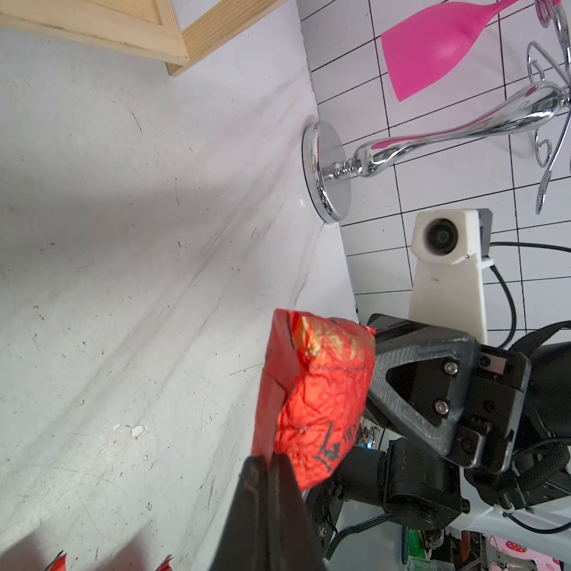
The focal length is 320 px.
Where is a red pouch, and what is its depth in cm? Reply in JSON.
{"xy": [318, 367], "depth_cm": 9.4}
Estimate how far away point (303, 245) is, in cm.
45.1
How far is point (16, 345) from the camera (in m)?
0.157
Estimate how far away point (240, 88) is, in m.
0.351
